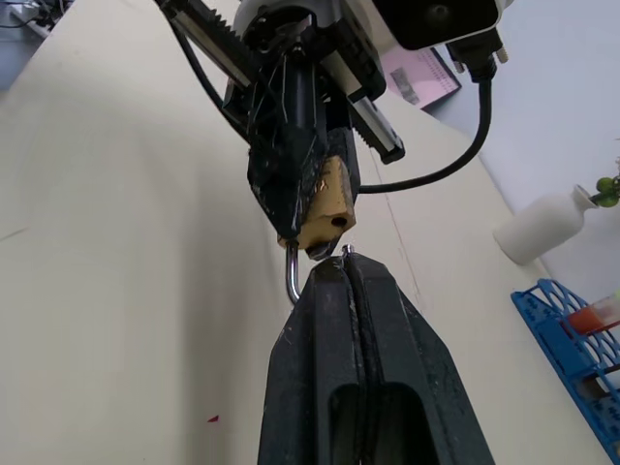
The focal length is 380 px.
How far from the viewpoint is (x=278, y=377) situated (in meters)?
0.064

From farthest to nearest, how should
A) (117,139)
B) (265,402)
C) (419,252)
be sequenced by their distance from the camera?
1. (419,252)
2. (117,139)
3. (265,402)

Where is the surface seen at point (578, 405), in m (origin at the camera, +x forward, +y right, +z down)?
(0.478, 0.347, 0.225)

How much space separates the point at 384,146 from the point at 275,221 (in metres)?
0.087

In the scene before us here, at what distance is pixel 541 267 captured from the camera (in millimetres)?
697

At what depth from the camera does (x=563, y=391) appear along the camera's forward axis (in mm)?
484

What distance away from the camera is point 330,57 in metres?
0.134

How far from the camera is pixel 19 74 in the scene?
27.2 cm

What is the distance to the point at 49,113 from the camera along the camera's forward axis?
26.5cm

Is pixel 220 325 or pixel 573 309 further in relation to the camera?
pixel 573 309

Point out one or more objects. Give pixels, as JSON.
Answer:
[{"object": "thin silvery shackle", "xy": [292, 276]}]

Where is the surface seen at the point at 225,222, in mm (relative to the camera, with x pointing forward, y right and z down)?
(296, -62, -6)

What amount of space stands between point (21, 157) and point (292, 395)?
0.834ft

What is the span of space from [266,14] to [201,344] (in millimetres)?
178

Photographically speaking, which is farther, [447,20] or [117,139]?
[117,139]

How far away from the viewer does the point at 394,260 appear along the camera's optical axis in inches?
16.05

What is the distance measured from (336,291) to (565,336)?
0.560 meters

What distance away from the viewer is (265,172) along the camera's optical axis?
0.369 feet
